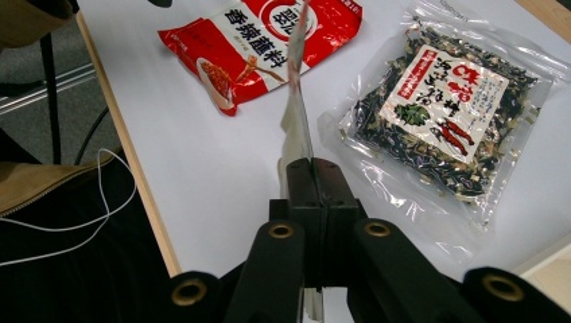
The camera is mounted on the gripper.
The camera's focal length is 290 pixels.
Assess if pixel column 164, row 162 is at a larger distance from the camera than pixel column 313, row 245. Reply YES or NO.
YES.
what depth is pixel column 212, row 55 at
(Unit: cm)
Roughly 33 cm.
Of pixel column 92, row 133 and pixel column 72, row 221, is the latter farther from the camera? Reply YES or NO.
NO.
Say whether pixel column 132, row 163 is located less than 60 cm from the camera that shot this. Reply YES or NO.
YES.
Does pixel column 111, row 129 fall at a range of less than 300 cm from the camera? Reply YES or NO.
YES.
